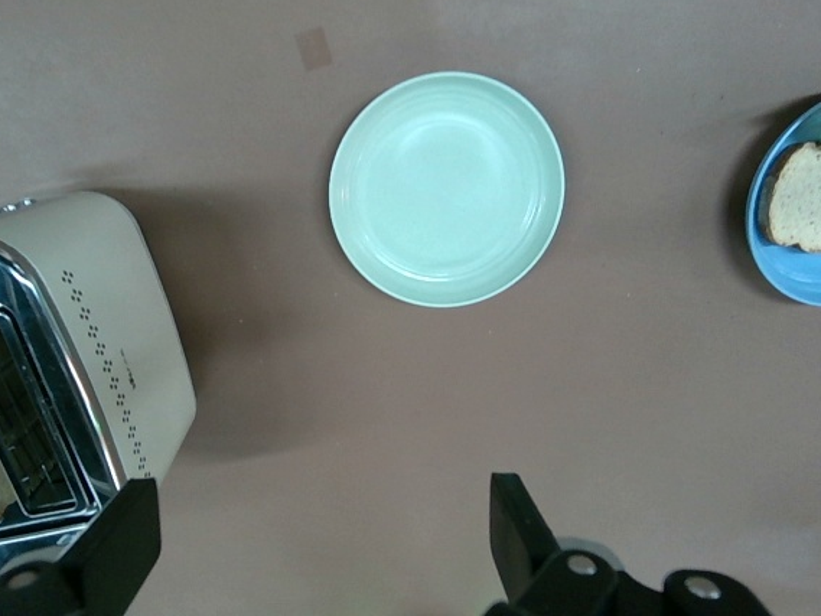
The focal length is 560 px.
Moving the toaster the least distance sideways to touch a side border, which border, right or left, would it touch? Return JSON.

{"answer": "left"}

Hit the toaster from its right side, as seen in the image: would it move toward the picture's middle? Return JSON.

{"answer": "no"}

